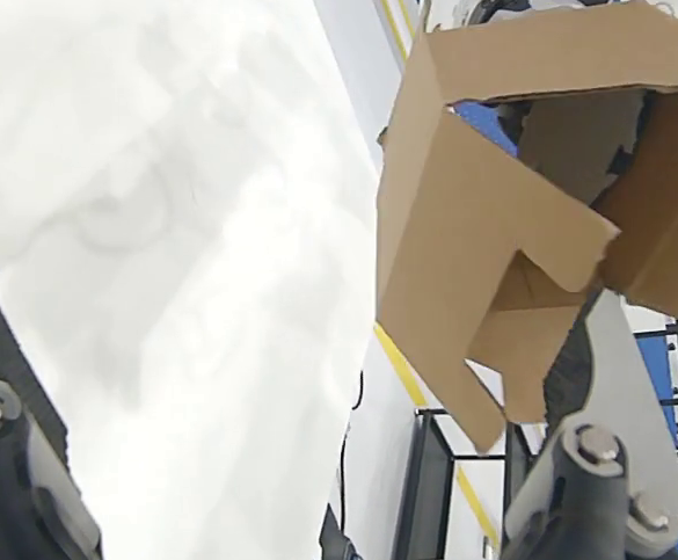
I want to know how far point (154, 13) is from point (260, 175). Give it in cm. 14.9 centimetres.
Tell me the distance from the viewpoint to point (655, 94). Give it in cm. 17.6 centimetres.
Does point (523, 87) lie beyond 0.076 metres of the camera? Yep.
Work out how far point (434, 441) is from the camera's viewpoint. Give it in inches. 91.3 inches.
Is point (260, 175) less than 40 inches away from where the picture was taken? Yep.
